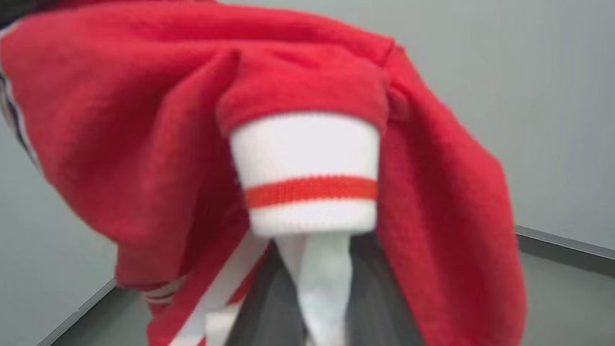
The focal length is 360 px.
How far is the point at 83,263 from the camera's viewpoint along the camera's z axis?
572mm

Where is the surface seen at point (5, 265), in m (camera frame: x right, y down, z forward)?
(-0.404, 0.124, 0.475)

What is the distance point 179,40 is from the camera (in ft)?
0.286

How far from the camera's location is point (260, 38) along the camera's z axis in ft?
0.290

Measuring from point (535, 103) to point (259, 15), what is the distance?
0.517 m

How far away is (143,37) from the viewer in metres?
0.085

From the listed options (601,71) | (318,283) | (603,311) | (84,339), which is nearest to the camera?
(318,283)

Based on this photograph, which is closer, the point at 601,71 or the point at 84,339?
the point at 601,71

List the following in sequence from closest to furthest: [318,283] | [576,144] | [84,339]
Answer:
[318,283] < [576,144] < [84,339]

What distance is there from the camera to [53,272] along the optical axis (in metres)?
0.535

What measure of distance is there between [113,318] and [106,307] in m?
0.034

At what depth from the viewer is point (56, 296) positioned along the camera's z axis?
0.546 m

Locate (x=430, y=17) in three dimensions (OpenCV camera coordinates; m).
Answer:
(0.173, -0.218, 0.486)

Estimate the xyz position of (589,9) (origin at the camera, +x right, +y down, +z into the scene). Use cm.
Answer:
(33.1, -19.2, 39.5)

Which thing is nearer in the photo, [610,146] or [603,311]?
[610,146]

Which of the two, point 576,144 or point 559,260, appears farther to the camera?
point 559,260

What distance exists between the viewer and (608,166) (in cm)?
48.2

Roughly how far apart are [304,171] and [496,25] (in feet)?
1.630

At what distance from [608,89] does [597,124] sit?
49 mm

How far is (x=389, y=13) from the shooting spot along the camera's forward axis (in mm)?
510

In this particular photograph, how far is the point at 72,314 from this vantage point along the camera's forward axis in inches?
22.69

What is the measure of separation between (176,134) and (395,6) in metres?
0.502

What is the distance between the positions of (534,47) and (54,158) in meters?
0.530
